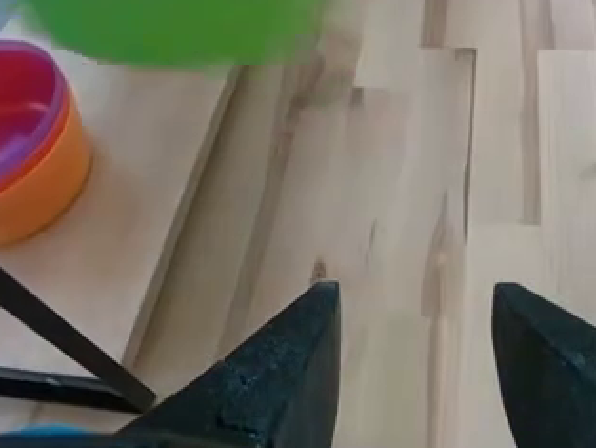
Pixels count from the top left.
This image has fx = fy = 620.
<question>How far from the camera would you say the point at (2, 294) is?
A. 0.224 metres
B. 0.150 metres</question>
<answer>A</answer>
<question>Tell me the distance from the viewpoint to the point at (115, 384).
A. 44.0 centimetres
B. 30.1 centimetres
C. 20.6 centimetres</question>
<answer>B</answer>
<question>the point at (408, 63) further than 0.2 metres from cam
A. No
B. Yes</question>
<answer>B</answer>
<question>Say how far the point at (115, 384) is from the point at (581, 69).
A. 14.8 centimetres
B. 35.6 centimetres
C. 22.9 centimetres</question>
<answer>B</answer>
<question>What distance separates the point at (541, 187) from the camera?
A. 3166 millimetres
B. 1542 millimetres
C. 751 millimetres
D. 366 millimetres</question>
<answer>D</answer>
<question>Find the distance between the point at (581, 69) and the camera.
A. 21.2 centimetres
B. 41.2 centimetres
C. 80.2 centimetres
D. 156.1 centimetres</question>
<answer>B</answer>
